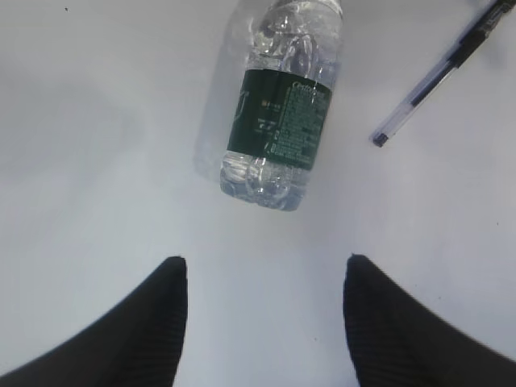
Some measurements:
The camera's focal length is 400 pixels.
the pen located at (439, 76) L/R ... right
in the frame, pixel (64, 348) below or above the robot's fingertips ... below
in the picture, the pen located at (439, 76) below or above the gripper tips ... above
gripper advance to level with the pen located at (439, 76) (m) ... 0.21
